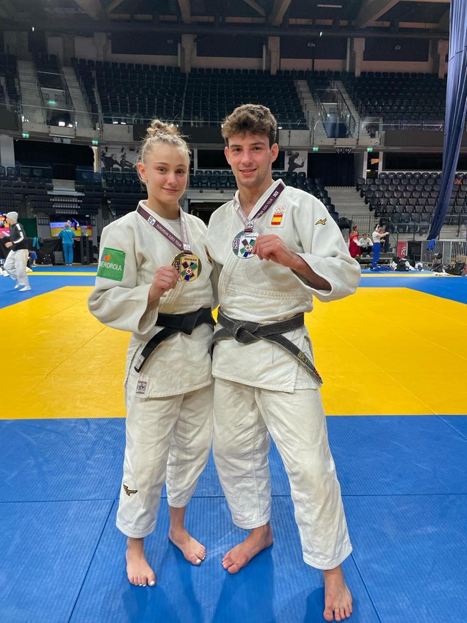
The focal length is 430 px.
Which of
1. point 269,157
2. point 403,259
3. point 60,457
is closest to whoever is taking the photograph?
point 269,157

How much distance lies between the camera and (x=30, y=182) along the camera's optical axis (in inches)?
663

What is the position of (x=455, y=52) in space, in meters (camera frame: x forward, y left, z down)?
(8.75, -4.49, -5.24)

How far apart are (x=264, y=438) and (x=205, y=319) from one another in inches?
22.4

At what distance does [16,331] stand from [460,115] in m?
9.34

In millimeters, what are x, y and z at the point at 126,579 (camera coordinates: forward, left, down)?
(1733, 428, 1074)

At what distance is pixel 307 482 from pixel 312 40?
26.5m

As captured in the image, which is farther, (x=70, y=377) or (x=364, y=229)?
(x=364, y=229)

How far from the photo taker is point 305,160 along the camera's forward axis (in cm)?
2127

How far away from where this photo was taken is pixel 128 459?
1.75m

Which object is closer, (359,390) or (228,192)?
(359,390)

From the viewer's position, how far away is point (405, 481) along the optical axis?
2.38 metres

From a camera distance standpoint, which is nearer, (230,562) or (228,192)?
(230,562)

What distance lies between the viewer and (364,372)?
4.11 meters

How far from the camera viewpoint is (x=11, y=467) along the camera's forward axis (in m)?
2.49

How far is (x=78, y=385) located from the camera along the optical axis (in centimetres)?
376

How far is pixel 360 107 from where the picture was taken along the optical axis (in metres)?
20.9

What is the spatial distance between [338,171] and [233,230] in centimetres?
2254

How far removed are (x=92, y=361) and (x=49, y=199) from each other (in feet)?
48.5

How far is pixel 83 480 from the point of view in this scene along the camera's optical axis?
2.38 m

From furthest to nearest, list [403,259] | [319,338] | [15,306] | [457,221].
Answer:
1. [457,221]
2. [403,259]
3. [15,306]
4. [319,338]

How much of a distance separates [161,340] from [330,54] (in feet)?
86.4

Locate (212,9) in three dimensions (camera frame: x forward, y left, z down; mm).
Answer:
(20844, 1003, -14527)
